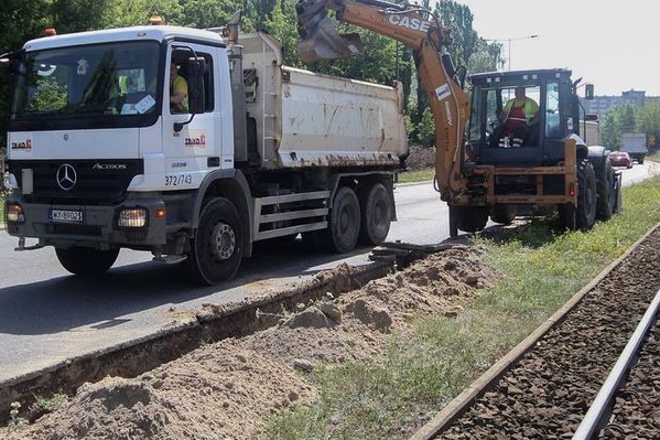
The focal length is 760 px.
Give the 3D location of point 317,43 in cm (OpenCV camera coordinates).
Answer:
(-20, -281, 1203)

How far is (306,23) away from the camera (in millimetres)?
12120

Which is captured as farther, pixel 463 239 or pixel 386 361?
pixel 463 239

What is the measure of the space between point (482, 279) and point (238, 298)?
3117 millimetres

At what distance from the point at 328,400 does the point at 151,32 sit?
4914 mm

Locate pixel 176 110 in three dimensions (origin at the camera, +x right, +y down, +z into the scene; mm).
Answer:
(-1708, -1216, 8320)

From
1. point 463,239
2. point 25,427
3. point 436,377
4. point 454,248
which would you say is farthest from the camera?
point 463,239

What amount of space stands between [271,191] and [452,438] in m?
6.33

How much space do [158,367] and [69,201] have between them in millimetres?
3349

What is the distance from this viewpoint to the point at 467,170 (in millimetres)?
14449

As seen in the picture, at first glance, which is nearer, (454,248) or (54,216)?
(54,216)

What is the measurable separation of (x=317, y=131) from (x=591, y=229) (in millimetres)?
6819

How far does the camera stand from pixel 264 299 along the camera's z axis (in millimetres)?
7988

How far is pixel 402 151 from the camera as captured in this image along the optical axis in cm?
1477

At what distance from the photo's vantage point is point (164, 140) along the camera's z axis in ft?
26.8

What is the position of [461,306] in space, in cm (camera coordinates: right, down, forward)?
(140, 92, 847)

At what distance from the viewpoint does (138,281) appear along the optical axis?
9.75 meters

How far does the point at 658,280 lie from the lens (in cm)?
1012

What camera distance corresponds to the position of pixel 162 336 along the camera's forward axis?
654cm

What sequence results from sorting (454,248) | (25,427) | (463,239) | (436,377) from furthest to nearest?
(463,239) > (454,248) > (436,377) > (25,427)

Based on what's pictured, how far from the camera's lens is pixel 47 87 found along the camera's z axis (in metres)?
8.60

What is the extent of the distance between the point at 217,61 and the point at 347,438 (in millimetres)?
5744

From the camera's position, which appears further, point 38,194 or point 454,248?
point 454,248
